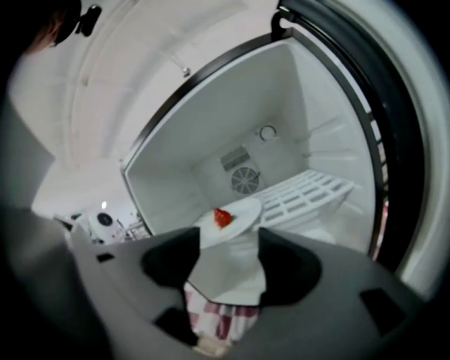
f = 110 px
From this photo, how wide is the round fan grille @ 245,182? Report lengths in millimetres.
Roughly 82 mm.
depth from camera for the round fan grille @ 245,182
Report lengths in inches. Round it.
It's roughly 12 in from the lens.
